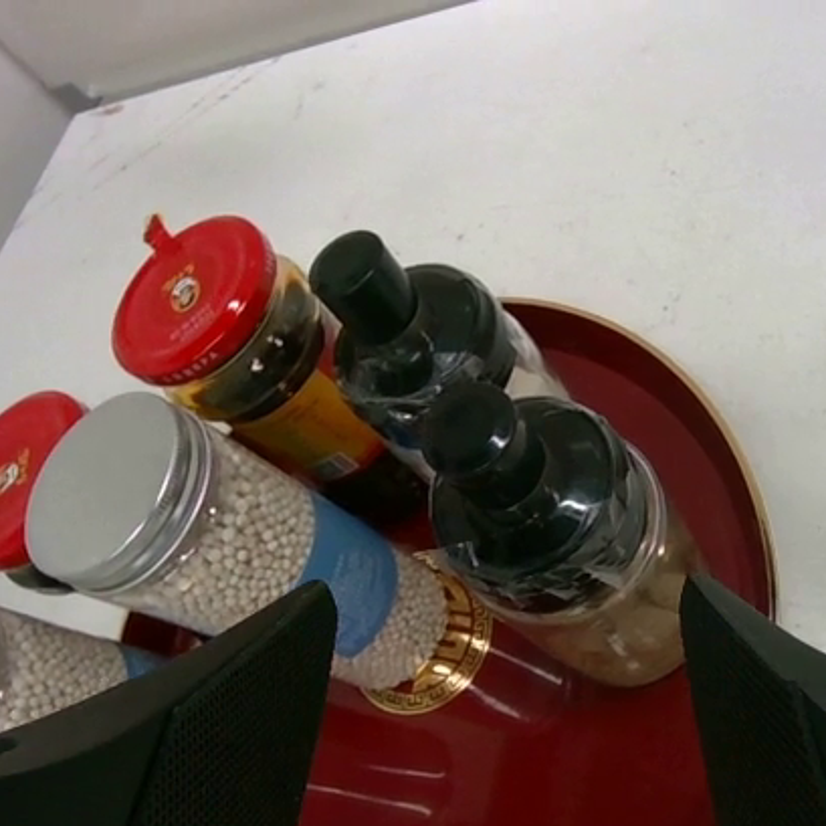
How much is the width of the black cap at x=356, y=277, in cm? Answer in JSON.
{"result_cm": 3.2}

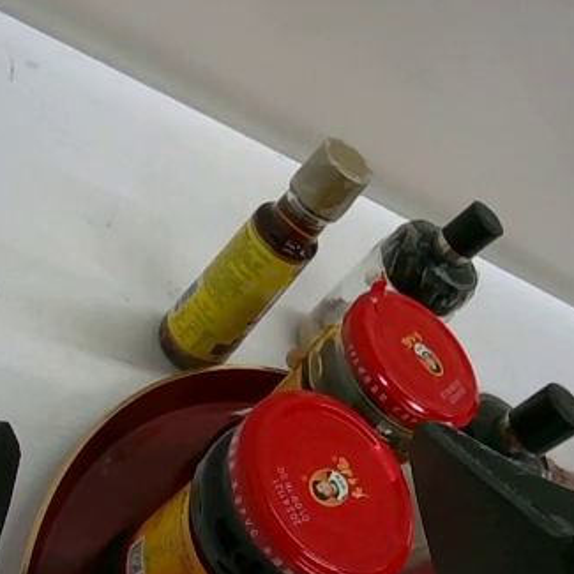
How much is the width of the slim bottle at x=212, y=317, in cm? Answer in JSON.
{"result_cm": 3.5}

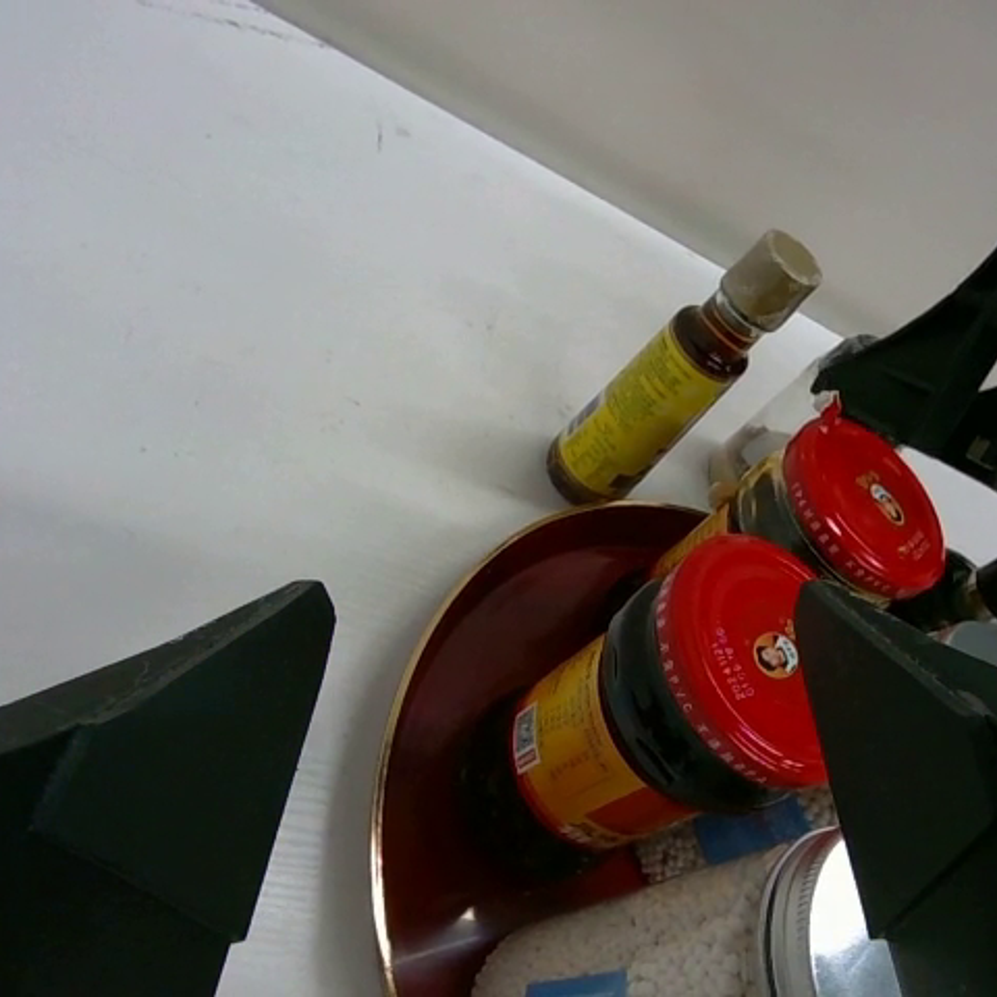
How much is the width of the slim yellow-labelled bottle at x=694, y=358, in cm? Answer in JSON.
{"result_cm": 3.4}

